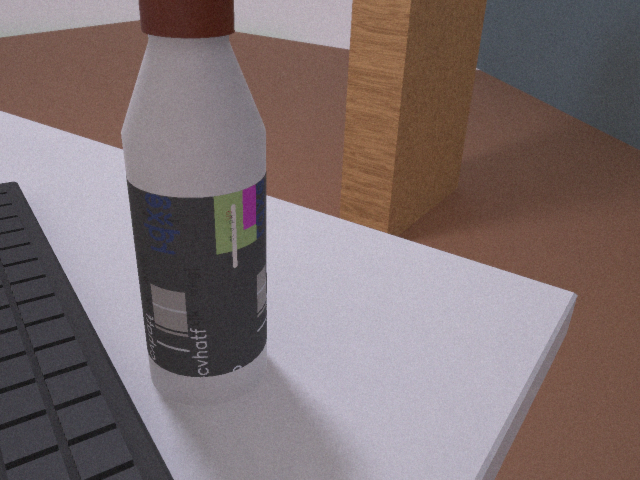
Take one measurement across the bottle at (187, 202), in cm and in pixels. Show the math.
Real span ~ 4.7 cm
Edges: (129, 203), (265, 201)
Span in the image = sqrt((265 - 129)**2 + (203 - 201)**2) = 136 px
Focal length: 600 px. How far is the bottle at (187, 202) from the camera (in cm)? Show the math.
Distance = focal length * real span / span in the image = 600 * 4.7 / 136 = 20.7 cm
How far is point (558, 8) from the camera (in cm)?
334.2
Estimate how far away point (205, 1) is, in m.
0.180
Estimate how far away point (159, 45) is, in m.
0.187
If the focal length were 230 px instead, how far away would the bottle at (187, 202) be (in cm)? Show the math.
Distance = focal length * real span / span in the image = 230 * 4.7 / 136 = 7.9 cm
